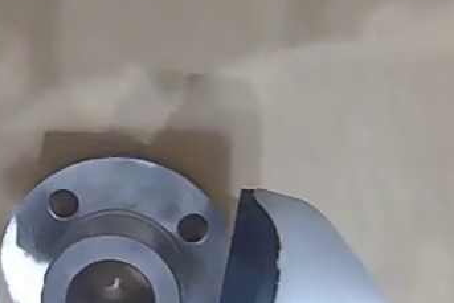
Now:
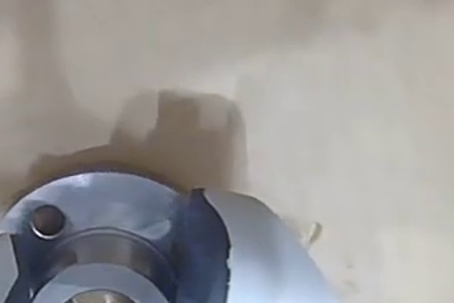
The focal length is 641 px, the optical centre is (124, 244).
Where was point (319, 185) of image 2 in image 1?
[310, 172]
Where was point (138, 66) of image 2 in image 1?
[142, 65]
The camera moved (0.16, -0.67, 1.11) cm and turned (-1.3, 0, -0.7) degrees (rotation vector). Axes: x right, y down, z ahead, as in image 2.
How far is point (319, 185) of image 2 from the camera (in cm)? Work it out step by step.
Match in image 1: (310, 172)
Lens distortion: small
With the camera's turn undone = (310, 172) rotated by (1.3, 0, 0.7) degrees = (311, 160)
Disparity in y = 160 − 185 = -25 px
Pixels from centre = 160 − 244 = -84 px
Depth = (focal length × move down − pixels from centre × move ahead) ÷ disparity = (641 × (-0.67) − (-84) × 1.11) ÷ (-25) = (-429.47 − (-93.24)) ÷ (-25) = -336.23 ÷ (-25) = 13.4 cm
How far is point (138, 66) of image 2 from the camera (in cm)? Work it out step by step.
Match in image 1: (142, 65)
Lens distortion: small
With the camera's turn undone = (142, 65) rotated by (1.3, 0, 0.7) degrees = (144, 49)
Disparity in y = 49 − 66 = -17 px
Pixels from centre = 49 − 244 = -195 px
Depth = (focal length × move down − pixels from centre × move ahead) ÷ disparity = (641 × (-0.67) − (-195) × 1.11) ÷ (-17) = (-429.47 − (-216.45)) ÷ (-17) = -213.02 ÷ (-17) = 12.5 cm
